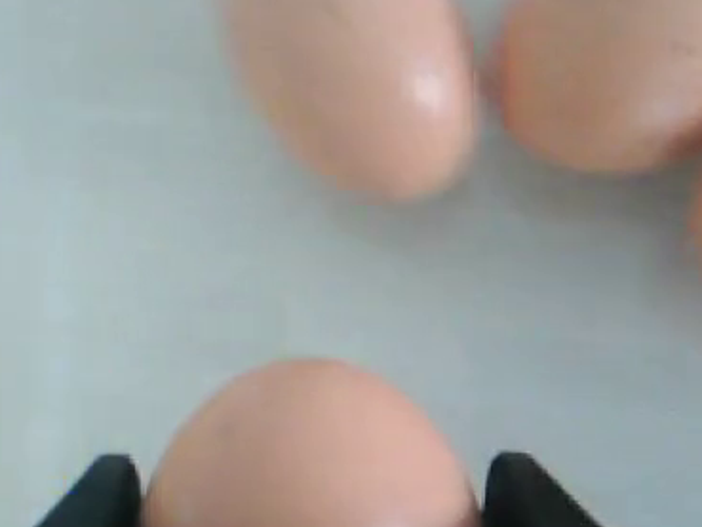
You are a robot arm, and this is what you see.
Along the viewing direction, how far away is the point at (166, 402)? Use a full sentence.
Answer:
Along the camera's viewing axis, the point at (166, 402) is 19.6 cm out.
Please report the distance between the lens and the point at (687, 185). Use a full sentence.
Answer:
The depth of the point at (687, 185) is 18.8 cm.
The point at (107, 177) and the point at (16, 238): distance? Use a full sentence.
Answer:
The segment joining the point at (107, 177) and the point at (16, 238) has a length of 2.4 cm.
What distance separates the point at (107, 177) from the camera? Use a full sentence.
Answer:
In this image, the depth of the point at (107, 177) is roughly 20.5 cm.
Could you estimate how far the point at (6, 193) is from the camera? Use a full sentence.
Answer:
In this image, the depth of the point at (6, 193) is roughly 20.5 cm.
